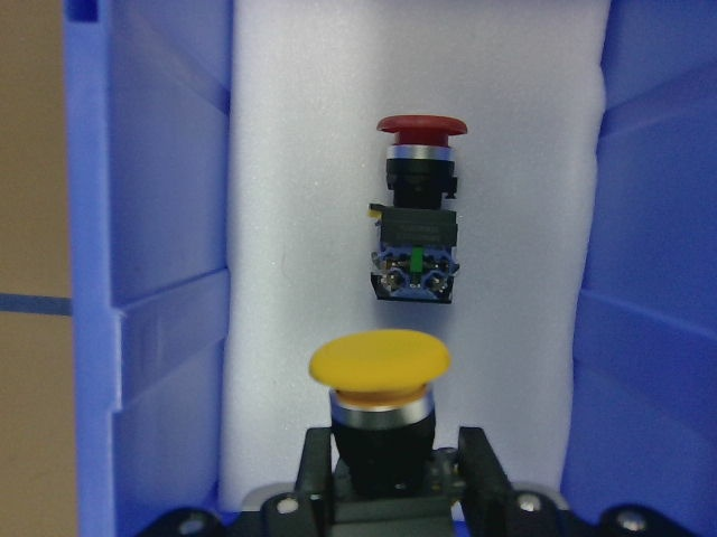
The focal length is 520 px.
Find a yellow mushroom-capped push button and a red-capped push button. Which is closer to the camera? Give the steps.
Yellow mushroom-capped push button: pixel (381, 360), depth ≈ 13.9 cm
Red-capped push button: pixel (417, 218), depth ≈ 21.7 cm
Comparison: 13.9 < 21.7
Answer: yellow mushroom-capped push button
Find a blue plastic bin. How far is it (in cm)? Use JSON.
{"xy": [169, 281], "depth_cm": 18.5}
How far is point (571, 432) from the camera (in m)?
0.254
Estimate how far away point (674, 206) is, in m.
0.181
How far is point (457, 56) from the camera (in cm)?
23.9
